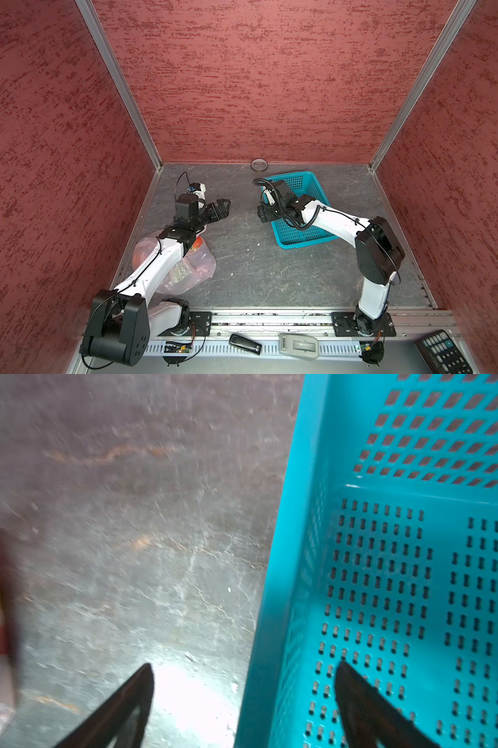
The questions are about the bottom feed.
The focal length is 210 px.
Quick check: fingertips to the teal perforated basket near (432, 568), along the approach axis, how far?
approx. 8.7 cm
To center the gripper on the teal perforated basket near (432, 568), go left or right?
right
